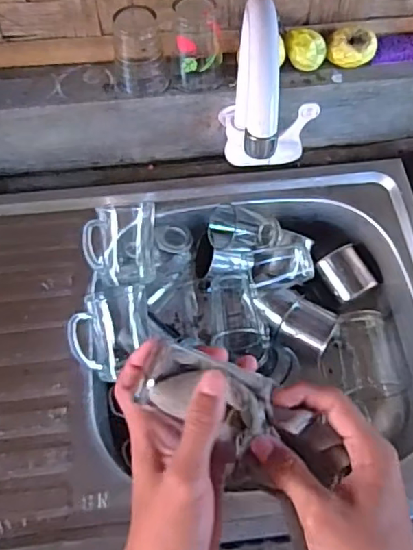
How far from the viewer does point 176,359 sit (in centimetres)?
39.9

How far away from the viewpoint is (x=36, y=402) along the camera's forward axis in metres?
0.61

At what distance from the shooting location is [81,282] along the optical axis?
2.203 feet

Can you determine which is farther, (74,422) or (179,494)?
(74,422)

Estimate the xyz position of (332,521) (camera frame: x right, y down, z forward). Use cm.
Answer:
(7.4, 13.9, 35.2)

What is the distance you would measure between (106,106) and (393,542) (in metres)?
0.50

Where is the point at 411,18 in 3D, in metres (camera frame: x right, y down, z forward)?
(0.260, -0.326, 0.647)

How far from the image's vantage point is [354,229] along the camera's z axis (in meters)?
0.72

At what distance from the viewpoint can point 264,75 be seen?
1.164 ft

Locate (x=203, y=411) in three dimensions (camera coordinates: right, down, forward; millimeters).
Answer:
(-2, 80, 360)

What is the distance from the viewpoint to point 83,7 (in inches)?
23.62

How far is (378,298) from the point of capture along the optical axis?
2.442 feet

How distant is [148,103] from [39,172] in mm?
190

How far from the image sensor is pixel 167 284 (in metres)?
0.75

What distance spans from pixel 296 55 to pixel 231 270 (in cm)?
28.6

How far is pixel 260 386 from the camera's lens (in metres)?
0.39

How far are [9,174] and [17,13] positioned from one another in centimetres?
21.8

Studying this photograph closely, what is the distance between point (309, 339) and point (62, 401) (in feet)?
0.98

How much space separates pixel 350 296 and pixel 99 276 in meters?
0.32
